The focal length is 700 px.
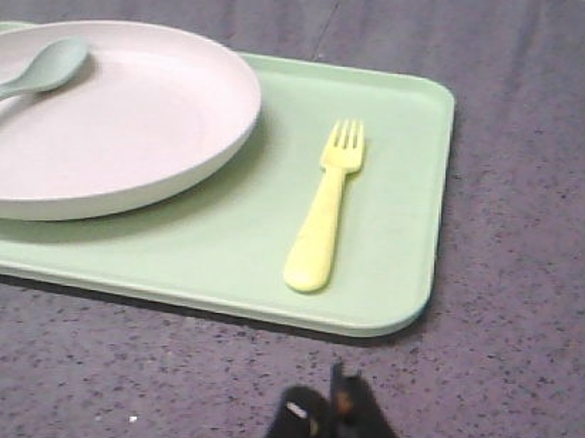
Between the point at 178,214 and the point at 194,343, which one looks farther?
the point at 178,214

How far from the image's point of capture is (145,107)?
48.5cm

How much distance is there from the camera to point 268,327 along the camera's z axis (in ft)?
1.07

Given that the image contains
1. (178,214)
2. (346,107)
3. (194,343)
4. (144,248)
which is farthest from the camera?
(346,107)

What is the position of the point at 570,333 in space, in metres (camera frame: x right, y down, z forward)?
(0.131, 0.054, 0.326)

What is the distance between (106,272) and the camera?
13.83 inches

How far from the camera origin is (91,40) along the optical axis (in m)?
0.52

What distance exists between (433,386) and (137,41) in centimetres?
34.9

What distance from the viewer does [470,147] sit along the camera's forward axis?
46.4 cm

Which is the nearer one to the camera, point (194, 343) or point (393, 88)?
point (194, 343)

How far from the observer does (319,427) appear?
95 mm

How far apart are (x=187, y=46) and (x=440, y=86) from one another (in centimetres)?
18.4

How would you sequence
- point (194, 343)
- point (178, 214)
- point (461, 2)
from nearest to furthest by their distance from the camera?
point (194, 343) → point (178, 214) → point (461, 2)

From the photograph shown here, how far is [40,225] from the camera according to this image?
0.38 metres

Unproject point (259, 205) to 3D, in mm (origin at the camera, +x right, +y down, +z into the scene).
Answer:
(-19, -8, 401)

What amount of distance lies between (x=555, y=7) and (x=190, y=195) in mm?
448

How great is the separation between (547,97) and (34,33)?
0.38 m

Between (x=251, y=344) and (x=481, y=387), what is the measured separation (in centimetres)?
10.3

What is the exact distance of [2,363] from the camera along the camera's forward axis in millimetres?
306

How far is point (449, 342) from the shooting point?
1.051ft

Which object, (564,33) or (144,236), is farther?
(564,33)

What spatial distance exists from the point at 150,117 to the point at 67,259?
0.15 metres

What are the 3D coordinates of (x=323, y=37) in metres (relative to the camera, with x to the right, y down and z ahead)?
(0.027, -0.154, 0.604)
